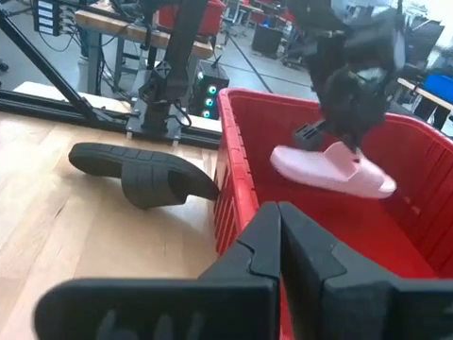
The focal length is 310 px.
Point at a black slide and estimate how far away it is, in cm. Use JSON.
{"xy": [161, 178], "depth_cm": 46.4}
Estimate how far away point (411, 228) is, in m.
0.622
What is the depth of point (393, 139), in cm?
66.5
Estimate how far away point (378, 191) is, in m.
0.536
